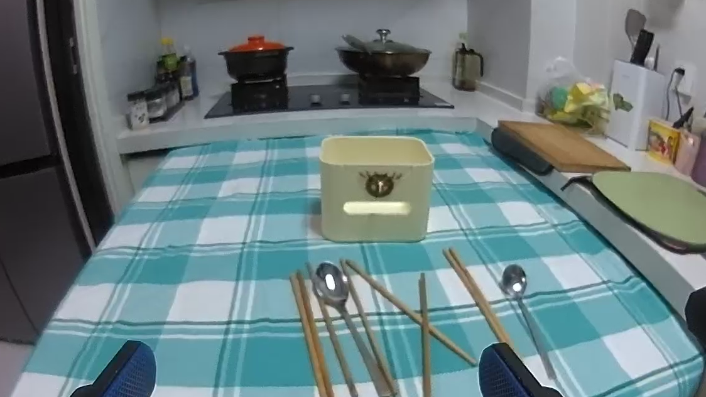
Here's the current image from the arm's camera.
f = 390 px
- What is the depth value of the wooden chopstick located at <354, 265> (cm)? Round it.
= 52
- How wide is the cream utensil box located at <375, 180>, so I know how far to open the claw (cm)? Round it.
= 15
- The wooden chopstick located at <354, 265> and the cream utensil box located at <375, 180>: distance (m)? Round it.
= 0.12
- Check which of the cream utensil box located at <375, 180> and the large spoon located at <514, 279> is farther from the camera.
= cream utensil box
